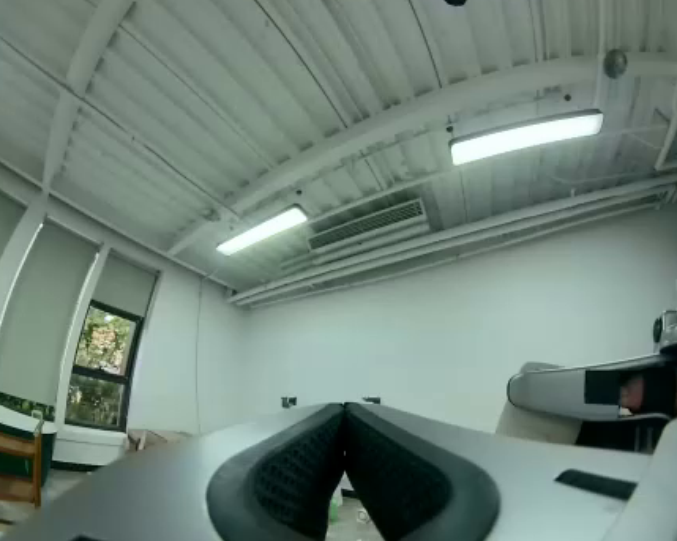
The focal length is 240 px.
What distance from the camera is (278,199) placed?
2603 millimetres

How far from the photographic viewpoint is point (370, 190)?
252.1 cm

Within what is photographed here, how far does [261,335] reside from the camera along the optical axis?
159.75 inches

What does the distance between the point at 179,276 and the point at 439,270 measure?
395.5cm

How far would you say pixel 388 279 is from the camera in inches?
126.97

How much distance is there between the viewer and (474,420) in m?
2.032

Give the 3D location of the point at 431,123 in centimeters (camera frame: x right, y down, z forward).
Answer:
(79.2, -128.5, 182.5)

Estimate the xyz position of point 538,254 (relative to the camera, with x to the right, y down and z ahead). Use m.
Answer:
(2.376, -0.228, 2.329)

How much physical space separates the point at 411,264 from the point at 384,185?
3.761 ft

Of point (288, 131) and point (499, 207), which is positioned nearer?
point (288, 131)

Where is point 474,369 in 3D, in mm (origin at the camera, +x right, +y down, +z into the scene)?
(1490, 1076, 2252)

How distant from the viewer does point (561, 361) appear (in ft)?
5.931

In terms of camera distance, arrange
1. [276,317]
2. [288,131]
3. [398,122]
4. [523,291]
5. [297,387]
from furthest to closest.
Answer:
1. [276,317]
2. [297,387]
3. [523,291]
4. [288,131]
5. [398,122]

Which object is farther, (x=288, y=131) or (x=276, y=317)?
(x=276, y=317)

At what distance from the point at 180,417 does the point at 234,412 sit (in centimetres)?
97.8

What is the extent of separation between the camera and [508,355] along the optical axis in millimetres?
2124

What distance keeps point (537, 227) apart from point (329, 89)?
2.681 meters

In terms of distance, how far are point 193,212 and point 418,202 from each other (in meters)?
2.691

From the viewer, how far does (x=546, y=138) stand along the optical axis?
4.453 feet

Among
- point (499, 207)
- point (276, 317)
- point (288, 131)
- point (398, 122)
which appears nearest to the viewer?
point (398, 122)

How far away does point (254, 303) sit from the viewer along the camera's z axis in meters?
4.408

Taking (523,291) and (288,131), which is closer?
(288,131)

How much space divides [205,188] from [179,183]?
12.87 inches
